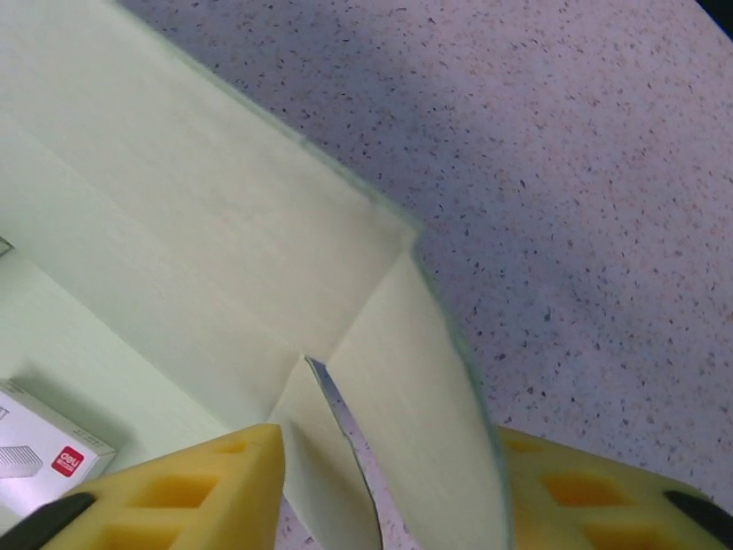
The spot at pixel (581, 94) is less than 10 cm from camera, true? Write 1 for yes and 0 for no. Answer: 0
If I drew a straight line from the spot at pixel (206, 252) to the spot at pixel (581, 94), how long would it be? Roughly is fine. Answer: 25 cm
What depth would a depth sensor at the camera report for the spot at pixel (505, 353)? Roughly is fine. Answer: 21 cm
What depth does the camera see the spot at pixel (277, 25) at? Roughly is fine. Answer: 24 cm
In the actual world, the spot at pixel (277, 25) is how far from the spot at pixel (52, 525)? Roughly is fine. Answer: 25 cm
